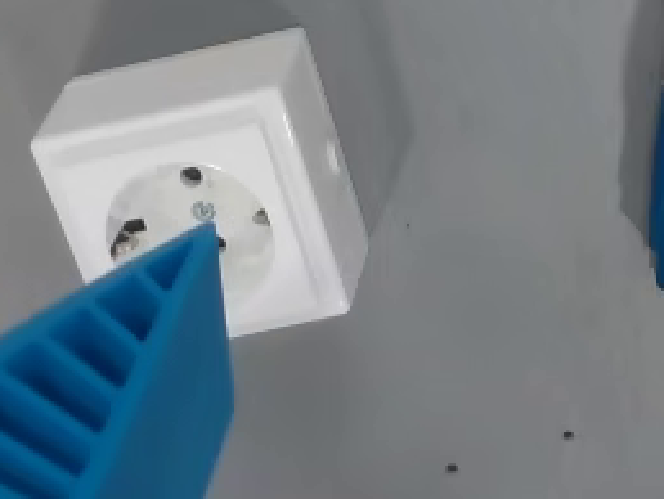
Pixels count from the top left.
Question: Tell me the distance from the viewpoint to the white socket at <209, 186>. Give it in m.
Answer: Its depth is about 0.388 meters.

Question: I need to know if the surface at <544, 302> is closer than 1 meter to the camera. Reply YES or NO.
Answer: YES

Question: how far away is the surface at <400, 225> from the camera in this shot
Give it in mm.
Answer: That's 428 millimeters.

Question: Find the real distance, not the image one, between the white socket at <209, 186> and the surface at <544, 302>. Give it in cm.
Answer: About 10.5 centimeters, straight-line.

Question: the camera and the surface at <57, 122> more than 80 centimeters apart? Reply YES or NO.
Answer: NO

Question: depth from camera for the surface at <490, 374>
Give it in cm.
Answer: I'd say 44.6 centimeters.

